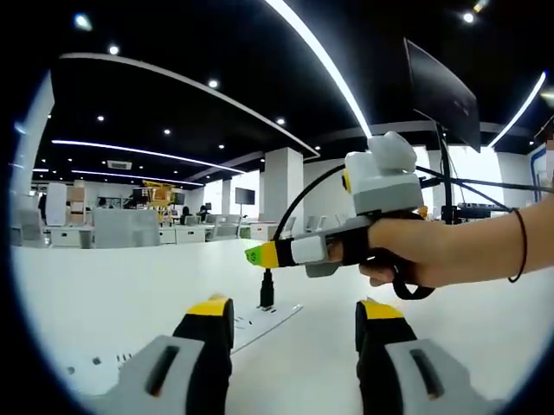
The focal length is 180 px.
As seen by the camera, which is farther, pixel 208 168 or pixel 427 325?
pixel 208 168

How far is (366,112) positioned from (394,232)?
3696 mm

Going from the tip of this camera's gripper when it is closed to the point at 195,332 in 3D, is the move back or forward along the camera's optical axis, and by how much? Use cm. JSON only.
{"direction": "back", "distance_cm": 5.5}

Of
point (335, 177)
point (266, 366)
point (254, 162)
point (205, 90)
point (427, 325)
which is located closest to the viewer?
point (266, 366)

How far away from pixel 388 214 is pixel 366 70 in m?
2.858

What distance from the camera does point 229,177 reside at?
6.168 m

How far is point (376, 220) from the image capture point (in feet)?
0.440

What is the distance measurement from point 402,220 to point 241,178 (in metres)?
6.459

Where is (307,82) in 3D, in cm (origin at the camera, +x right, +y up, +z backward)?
(25.3, 204.7, -231.1)

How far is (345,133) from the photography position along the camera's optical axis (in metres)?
3.825

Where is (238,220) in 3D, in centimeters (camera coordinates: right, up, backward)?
(-78.0, -11.2, -260.4)

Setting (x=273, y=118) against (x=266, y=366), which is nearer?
(x=266, y=366)

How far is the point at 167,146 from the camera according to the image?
392.2cm

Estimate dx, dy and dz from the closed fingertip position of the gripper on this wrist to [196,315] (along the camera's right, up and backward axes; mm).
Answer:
(-48, -4, 47)

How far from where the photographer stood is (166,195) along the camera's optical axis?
1996 millimetres

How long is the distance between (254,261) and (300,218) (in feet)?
14.211

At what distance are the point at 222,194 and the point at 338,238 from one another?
21.346ft

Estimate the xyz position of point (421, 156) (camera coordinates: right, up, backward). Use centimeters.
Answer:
(324.7, 142.6, -352.4)

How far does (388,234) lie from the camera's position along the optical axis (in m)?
0.120

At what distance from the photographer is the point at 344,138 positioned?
394.2 centimetres

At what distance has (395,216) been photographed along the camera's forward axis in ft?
0.437

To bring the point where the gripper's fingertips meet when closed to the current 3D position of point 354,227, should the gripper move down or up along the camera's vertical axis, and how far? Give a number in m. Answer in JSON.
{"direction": "up", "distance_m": 0.039}

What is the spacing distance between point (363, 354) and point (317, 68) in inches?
114.15

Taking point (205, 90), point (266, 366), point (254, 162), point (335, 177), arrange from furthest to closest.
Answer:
point (254, 162)
point (335, 177)
point (205, 90)
point (266, 366)

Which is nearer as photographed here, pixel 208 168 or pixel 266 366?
pixel 266 366

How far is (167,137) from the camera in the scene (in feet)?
11.511

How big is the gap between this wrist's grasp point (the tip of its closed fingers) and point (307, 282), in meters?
0.195
